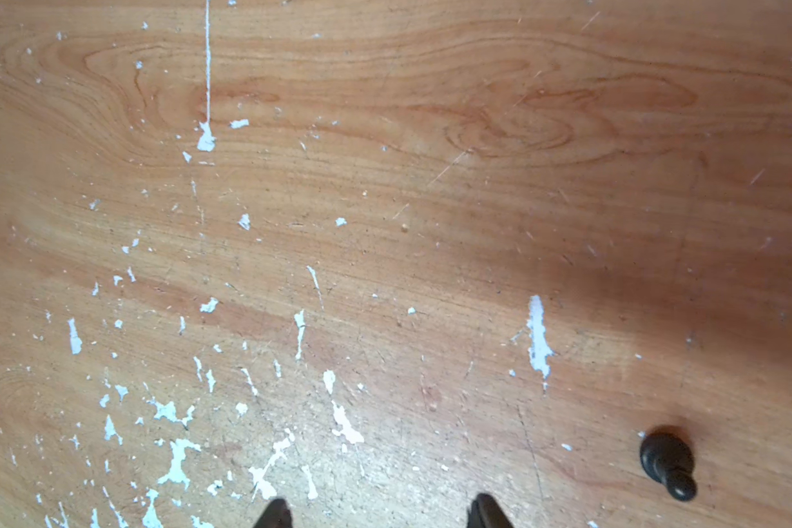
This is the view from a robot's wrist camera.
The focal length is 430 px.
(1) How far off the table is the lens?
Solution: About 17.2 cm
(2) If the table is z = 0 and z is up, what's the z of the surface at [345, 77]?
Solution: About 0.0 cm
